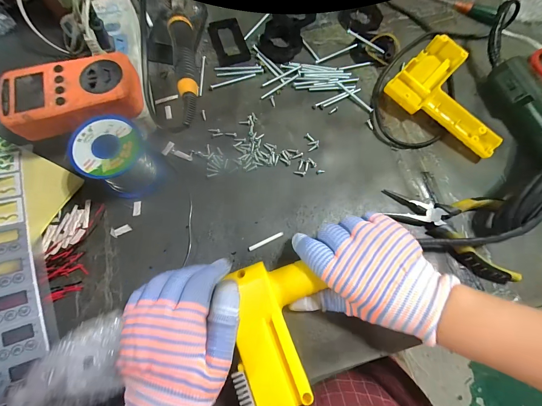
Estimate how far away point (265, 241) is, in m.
0.289
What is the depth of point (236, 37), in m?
0.373
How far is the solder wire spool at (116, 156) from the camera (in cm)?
28.0
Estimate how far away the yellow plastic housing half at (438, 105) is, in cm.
34.7
